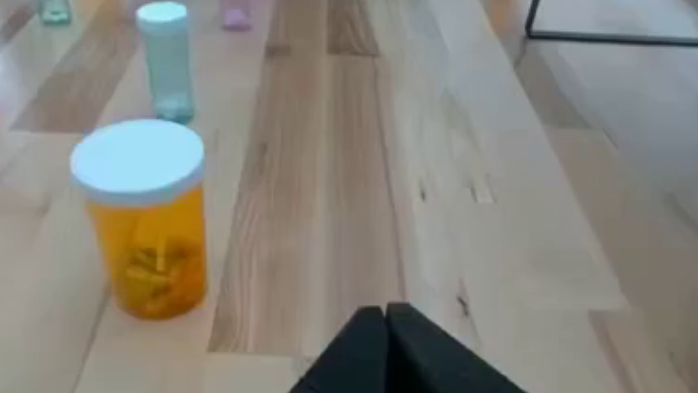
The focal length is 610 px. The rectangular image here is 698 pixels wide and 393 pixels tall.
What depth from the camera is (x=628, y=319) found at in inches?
9.99

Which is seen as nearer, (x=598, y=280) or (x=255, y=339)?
(x=255, y=339)

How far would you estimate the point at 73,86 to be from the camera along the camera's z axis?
37.2cm

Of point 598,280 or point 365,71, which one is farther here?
point 365,71

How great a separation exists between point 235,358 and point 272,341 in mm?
16

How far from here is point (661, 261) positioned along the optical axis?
11.20 inches

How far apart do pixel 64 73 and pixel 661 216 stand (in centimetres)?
36.2

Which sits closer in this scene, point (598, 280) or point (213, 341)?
point (213, 341)

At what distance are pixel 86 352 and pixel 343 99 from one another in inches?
8.85

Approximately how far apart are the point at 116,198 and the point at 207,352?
70mm

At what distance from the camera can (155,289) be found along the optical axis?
22.2cm

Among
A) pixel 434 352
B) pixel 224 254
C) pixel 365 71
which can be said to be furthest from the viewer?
pixel 365 71

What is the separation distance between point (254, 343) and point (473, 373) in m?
0.165

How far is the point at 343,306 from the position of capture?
248 millimetres

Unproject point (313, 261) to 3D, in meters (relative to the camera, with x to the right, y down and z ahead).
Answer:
(-0.016, 0.029, 0.266)

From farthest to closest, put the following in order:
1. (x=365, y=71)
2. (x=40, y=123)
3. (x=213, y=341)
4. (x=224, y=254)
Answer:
(x=365, y=71) > (x=40, y=123) > (x=224, y=254) > (x=213, y=341)

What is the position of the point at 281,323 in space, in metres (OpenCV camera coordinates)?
(-0.027, 0.051, 0.238)

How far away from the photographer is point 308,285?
0.836 feet

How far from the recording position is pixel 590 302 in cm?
26.0

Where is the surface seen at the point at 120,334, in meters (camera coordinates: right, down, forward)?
(-0.088, 0.053, 0.226)

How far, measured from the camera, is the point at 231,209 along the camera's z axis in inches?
11.46

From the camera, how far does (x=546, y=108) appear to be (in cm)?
39.4

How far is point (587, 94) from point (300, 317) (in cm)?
27.7
